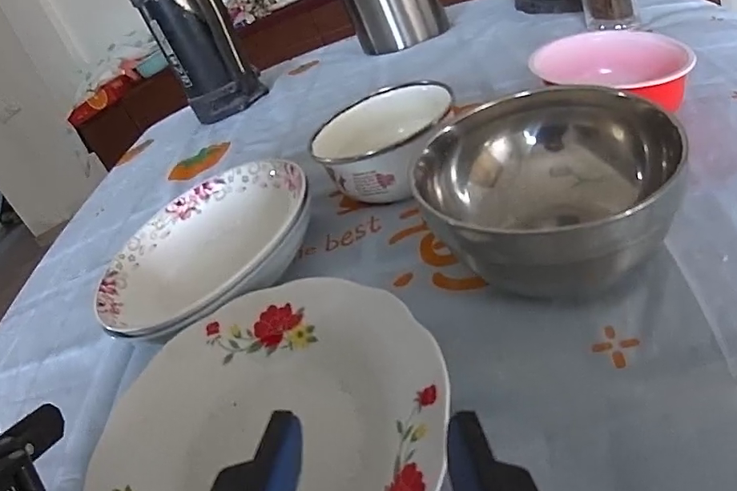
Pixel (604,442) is 0 inches above the work surface.
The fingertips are 2 inches off the work surface.
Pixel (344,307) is 1 inch above the work surface.
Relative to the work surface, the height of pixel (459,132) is 2 inches.
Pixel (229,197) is 1 inch above the work surface.
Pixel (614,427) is 0 inches above the work surface.
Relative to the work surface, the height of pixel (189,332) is 1 inch.
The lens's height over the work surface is 7 inches.
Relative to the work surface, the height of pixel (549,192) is 1 inch.
